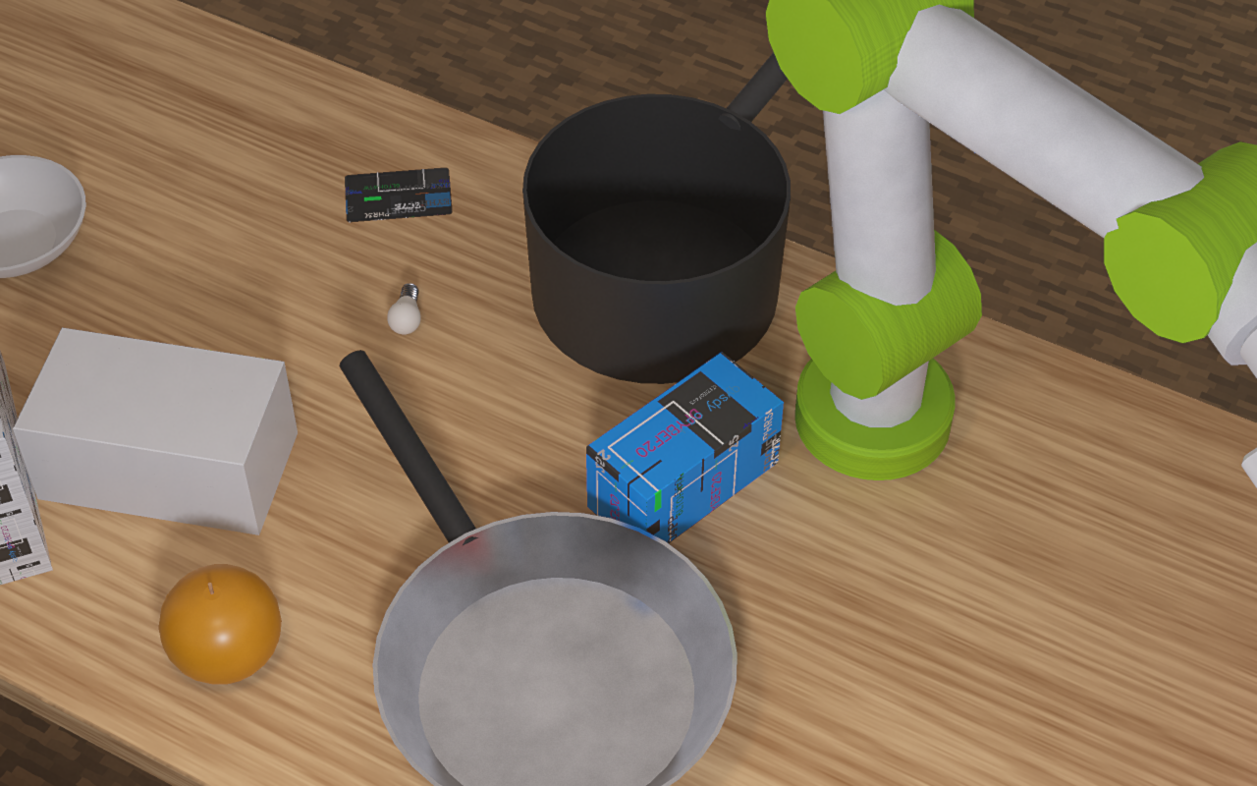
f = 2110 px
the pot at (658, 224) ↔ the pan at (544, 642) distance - 0.41m
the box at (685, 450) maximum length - 0.15m
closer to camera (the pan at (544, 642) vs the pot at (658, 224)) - the pan
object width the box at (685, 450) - 0.09m
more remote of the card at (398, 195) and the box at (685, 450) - the card
